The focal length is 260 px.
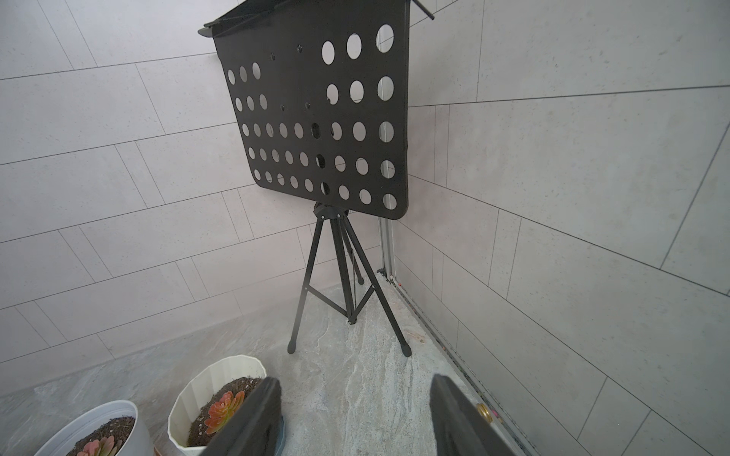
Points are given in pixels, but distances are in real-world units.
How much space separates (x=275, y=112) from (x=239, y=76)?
0.354ft

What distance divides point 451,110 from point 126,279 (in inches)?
31.37

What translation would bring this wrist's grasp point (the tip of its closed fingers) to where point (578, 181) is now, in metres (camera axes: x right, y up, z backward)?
(0.238, 0.110, -0.176)

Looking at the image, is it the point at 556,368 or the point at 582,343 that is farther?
the point at 556,368

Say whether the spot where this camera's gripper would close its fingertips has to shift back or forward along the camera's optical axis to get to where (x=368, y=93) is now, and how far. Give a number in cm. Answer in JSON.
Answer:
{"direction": "forward", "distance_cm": 21.7}

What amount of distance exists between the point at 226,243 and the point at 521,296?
0.651 meters

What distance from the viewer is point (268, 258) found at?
0.713 meters

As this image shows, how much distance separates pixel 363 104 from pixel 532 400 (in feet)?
1.606

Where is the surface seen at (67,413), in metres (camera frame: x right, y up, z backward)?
(-0.610, -0.340, -0.541)

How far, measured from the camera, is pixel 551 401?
371 mm

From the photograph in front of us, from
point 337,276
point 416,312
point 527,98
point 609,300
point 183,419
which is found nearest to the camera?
point 609,300

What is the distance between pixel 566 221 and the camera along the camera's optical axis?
0.960 feet

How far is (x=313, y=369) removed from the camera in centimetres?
54.2

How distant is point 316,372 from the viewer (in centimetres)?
53.5

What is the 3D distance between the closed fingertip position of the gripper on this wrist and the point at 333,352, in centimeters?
51.1

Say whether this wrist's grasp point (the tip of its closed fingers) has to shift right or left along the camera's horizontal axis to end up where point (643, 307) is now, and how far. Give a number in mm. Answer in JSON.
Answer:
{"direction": "right", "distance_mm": 276}

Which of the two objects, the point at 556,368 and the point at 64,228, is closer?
the point at 556,368

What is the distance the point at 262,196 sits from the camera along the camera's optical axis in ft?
2.127

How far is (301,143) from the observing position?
430mm

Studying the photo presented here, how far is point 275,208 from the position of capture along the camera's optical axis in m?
0.669

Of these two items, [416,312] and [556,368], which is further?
[416,312]

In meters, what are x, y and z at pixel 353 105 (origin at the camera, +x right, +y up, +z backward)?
(-0.001, 0.165, -0.333)

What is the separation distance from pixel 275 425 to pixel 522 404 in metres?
0.502

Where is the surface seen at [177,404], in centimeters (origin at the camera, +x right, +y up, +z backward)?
(-27.6, -23.7, -39.8)

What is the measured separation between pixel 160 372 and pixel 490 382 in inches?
28.56

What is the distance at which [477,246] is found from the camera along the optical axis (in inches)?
17.44

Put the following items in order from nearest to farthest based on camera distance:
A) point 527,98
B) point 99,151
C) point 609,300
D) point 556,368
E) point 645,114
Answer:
point 645,114, point 609,300, point 527,98, point 556,368, point 99,151
